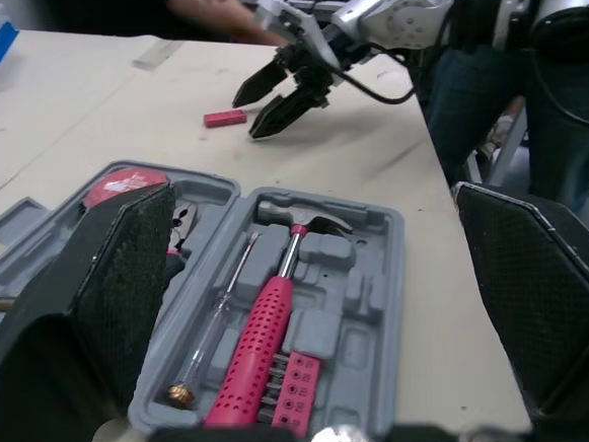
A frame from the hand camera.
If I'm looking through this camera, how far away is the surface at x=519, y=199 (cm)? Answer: 8
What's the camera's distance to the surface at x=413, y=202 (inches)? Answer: 13
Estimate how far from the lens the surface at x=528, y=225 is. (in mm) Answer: 71
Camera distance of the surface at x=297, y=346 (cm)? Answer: 20
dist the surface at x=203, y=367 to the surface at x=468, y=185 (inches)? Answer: 7
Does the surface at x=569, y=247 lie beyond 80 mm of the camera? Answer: No
